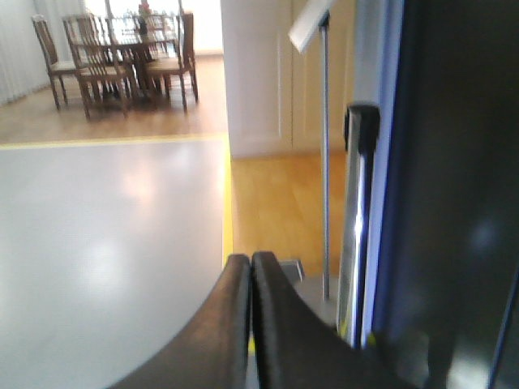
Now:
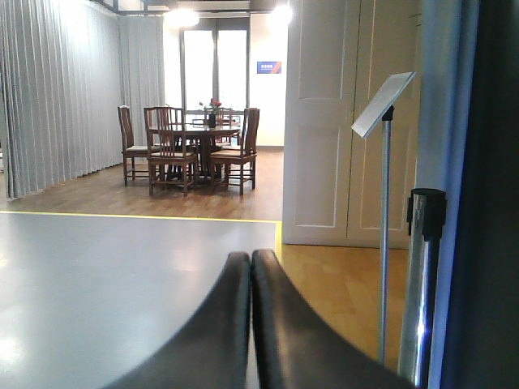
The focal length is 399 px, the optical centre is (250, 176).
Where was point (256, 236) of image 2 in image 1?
[205, 154]
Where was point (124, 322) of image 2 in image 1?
[79, 252]
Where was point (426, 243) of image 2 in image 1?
[362, 159]
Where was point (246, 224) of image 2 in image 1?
[193, 143]
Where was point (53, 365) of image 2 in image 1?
[12, 304]
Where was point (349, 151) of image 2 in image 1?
[291, 57]
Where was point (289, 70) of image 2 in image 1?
out of view
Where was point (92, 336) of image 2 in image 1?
[47, 271]
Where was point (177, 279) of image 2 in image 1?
[128, 205]
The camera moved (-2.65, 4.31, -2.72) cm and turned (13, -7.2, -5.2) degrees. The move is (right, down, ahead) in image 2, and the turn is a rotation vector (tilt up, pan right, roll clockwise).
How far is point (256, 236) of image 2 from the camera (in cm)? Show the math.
In image 1: (205, 154)
Lens distortion: small
Corrected for the turn = (205, 154) rotated by (-13, 7.2, 5.2) degrees = (253, 243)
Shift in y = 243 - 236 = 7 px, too small to triangulate
Estimated depth ~ 309.8 cm
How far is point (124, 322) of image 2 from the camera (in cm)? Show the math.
In image 1: (79, 252)
Lens distortion: small
Corrected for the turn = (79, 252) rotated by (-13, 7.2, 5.2) degrees = (116, 331)
Shift in y = 331 - 322 = 9 px, too small to triangulate
Estimated depth ~ 196.0 cm
